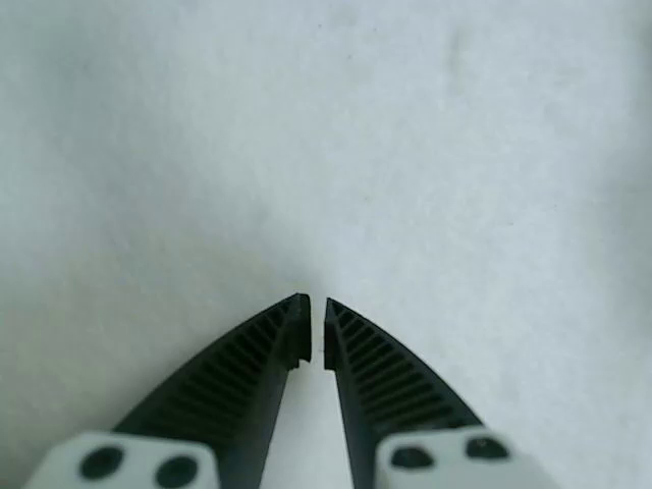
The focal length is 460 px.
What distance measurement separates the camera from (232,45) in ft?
0.46

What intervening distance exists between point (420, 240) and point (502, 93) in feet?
0.17

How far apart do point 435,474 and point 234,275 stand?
3.25 inches

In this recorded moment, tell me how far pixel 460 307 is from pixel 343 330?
0.04m

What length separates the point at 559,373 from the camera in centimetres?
13.6

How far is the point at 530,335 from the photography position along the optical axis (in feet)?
0.45

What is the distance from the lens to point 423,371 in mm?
98

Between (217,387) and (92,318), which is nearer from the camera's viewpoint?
(217,387)

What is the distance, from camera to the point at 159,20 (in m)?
0.14

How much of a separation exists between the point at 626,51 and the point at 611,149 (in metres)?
0.03

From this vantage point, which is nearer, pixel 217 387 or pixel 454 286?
pixel 217 387

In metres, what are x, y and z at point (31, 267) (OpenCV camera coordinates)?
(-0.088, 0.006, 0.133)

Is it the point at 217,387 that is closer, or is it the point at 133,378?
the point at 217,387

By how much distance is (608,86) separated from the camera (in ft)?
0.47

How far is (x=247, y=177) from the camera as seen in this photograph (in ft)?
0.45

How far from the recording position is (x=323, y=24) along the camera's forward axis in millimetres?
142

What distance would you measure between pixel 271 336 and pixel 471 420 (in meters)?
0.05

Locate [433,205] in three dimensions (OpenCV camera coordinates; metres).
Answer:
(0.029, -0.012, 0.139)

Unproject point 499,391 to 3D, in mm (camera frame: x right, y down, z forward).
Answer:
(48, 43, 135)

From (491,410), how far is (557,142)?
0.08m

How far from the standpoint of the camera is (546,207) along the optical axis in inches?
5.51
